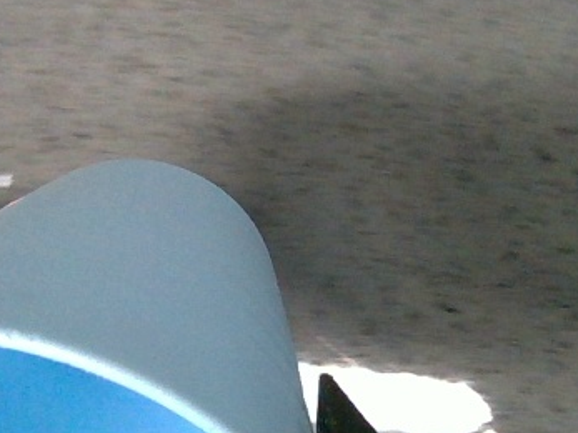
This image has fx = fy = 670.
**the depth at the point at x=152, y=287, in cm? Tell me briefly.**
The camera is 7.9 cm from the point at x=152, y=287.

**the depth at the point at x=315, y=149, in cm? Tell me briefly.**
The camera is 20.1 cm from the point at x=315, y=149.

**the depth at the point at x=287, y=84, in cm? Tell me briefly.**
The camera is 20.4 cm from the point at x=287, y=84.

**the depth at the point at x=308, y=223, in cm? Tell me briefly.**
The camera is 20.2 cm from the point at x=308, y=223.

**the depth at the point at x=217, y=52, in cm? Tell me briefly.**
The camera is 21.1 cm from the point at x=217, y=52.

**the depth at the point at x=507, y=42, in cm? Tell me briefly.**
The camera is 18.5 cm from the point at x=507, y=42.

**Give me the range from the camera to the point at x=297, y=277. Give it in cm. Tell me briefly.**
Somewhere near 20.3 cm.

**How far does the point at x=297, y=277 sit from the point at x=217, y=52, in cm? Tell me briefly.**
Just about 7.5 cm.

